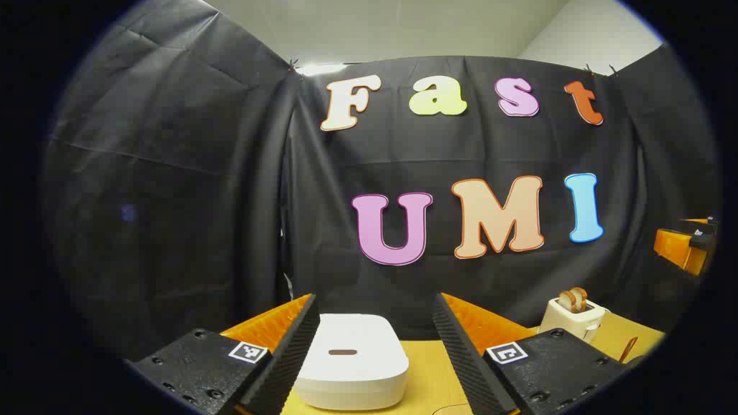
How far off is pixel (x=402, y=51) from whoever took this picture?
1.137 metres
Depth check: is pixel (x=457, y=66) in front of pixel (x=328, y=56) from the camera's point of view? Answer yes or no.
yes
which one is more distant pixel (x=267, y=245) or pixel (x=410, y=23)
pixel (x=410, y=23)
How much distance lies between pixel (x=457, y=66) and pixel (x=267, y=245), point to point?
1.219 metres
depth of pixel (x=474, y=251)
0.751 metres
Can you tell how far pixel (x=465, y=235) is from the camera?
0.766 metres
